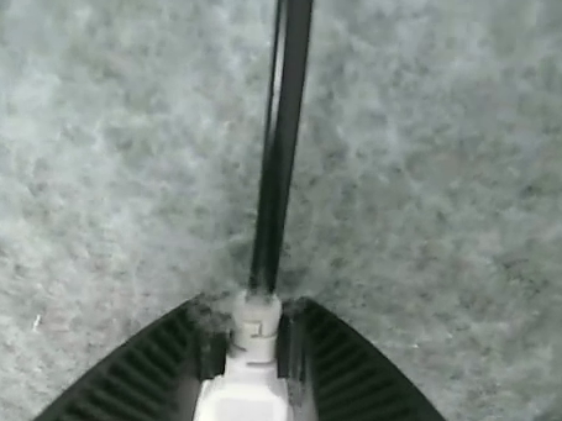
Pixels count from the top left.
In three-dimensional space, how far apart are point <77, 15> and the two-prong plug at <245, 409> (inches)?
3.3
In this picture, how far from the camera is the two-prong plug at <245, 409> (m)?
0.121
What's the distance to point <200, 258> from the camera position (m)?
0.115
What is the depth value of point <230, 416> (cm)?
12.1
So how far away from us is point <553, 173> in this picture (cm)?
10.5
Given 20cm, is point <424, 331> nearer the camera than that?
yes
